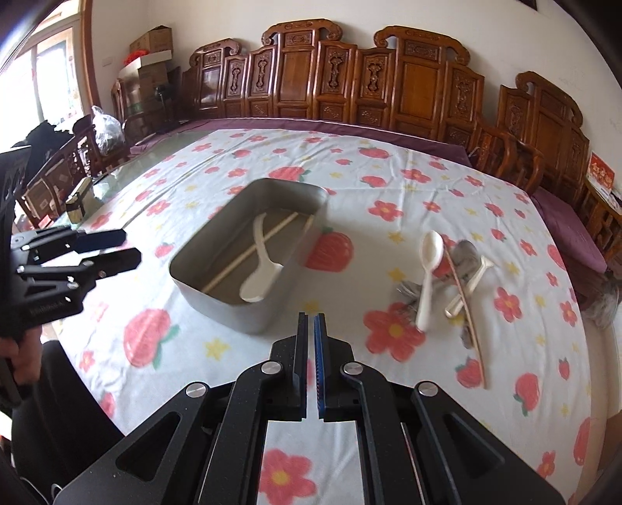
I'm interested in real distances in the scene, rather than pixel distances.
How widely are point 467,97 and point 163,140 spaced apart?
1.454m

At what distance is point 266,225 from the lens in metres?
0.345

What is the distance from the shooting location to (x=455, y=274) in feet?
0.870

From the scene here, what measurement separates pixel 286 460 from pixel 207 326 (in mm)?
159

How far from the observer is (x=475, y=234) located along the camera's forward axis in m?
0.336

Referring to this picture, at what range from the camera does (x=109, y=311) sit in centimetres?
23.9

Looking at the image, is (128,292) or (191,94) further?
(191,94)

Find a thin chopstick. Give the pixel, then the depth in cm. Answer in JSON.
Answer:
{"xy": [469, 319], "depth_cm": 22.5}

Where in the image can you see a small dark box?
(80,202)

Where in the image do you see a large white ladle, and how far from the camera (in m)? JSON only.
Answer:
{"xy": [261, 282], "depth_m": 0.258}

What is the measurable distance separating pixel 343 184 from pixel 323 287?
0.240 metres

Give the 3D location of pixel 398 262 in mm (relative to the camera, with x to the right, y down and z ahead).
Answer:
(114, 0, 296)

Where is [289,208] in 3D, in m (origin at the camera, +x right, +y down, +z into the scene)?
(-0.031, -0.083, 0.364)

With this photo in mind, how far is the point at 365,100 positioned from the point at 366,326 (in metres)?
1.251

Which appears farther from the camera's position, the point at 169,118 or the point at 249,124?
the point at 169,118

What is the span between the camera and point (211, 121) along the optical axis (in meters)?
1.365

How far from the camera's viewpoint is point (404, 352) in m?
0.213

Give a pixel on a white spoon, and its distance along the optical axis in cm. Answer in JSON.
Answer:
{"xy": [428, 280], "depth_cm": 26.6}

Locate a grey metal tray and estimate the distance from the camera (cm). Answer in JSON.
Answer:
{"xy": [194, 253], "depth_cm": 26.1}

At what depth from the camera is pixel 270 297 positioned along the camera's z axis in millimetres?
210

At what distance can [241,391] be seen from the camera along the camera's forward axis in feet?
0.211

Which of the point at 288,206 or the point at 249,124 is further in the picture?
the point at 249,124
